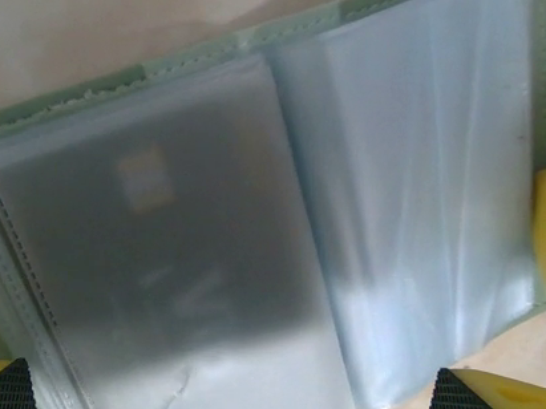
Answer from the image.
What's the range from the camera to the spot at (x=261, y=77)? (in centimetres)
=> About 10.9cm from the camera.
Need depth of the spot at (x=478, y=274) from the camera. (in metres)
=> Depth: 0.143m.
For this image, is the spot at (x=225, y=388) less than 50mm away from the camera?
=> No
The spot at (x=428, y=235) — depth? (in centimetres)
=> Maybe 13.3cm.
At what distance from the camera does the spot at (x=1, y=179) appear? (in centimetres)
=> Roughly 9.4cm from the viewpoint.
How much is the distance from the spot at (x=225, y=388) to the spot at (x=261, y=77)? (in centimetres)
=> 7.1cm or so.
